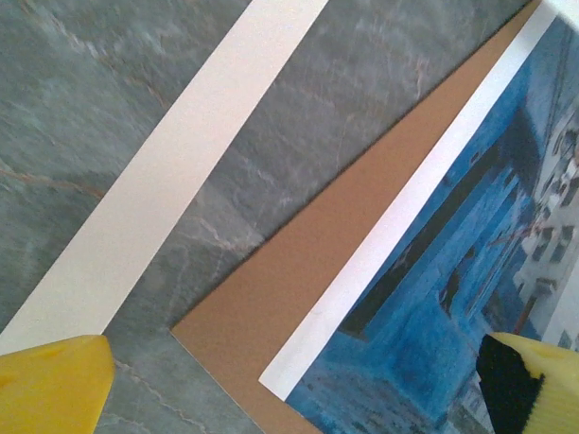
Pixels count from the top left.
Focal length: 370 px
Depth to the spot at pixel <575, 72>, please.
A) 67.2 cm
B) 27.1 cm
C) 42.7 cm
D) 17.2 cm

B

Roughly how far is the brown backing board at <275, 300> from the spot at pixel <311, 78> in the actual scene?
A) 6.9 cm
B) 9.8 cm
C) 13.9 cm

B

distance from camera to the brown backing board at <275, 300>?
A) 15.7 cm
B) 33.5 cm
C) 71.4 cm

A

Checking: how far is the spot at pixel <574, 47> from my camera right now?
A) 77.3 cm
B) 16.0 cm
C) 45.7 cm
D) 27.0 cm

D

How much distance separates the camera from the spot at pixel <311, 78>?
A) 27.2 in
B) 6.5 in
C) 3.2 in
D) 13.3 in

B

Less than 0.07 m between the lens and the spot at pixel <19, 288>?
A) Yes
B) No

B

